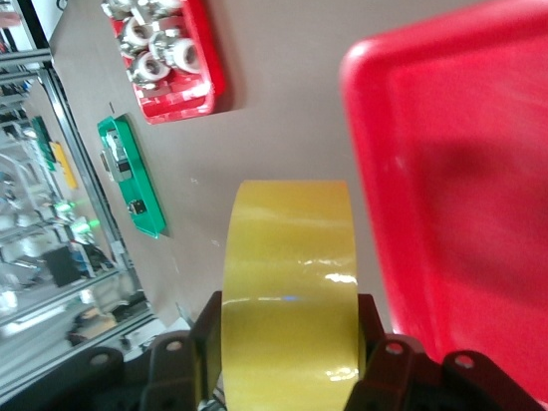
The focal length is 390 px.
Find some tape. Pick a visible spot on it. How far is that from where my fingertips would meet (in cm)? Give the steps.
Where the fingertips would meet: at (296, 313), depth ≈ 16.4 cm
Tape: at (289, 310), depth ≈ 13.4 cm
Forward = object depth - fingertip depth = 13.4 - 16.4 = -3.0 cm
Right of the fingertips ≈ 0.0 cm
Down from the fingertips ≈ -1.2 cm
Distance = √(forward² + right² + down²) = √((-3.0)² + 0.0² + (-1.2)²) = 3.2 cm
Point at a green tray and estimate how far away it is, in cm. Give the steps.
Position in the image: (123, 162)
Opposite edges: (106, 119), (150, 235)
Span in pixels = √((150 - 106)² + (235 - 119)²) = 124 px
True span ≈ 33.6 cm
Depth = focal length × true span / span in pixels = 390 × 33.6 / 124 = 105.7 cm
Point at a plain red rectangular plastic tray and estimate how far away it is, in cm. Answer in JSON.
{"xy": [492, 111], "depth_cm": 24.0}
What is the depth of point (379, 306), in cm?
40.6
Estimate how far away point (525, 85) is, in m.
0.220
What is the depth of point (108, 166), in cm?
106.2
